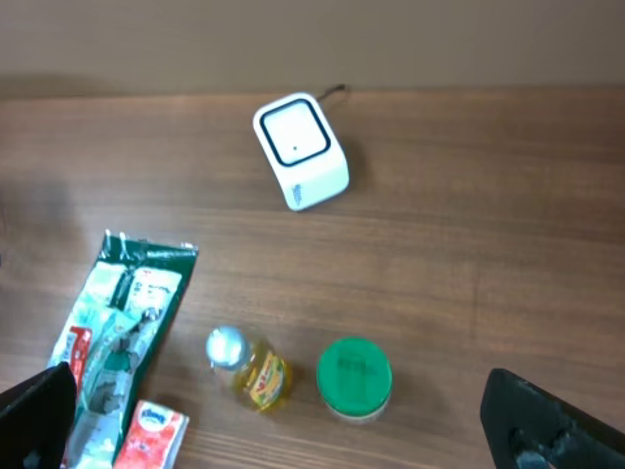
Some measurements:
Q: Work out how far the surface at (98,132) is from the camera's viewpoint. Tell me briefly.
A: 69.9 centimeters from the camera.
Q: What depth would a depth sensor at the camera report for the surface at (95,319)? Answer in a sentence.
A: It's roughly 46.8 centimeters from the lens.
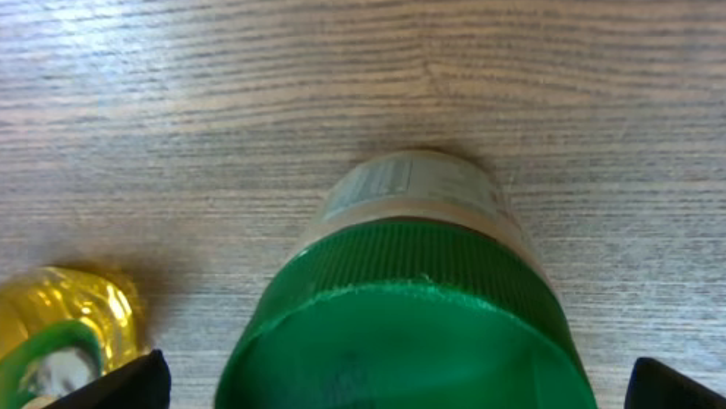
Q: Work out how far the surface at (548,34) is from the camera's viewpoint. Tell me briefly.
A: 13.0 centimeters from the camera.
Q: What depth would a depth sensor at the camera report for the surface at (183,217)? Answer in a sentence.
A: It's roughly 16.6 centimeters from the lens.
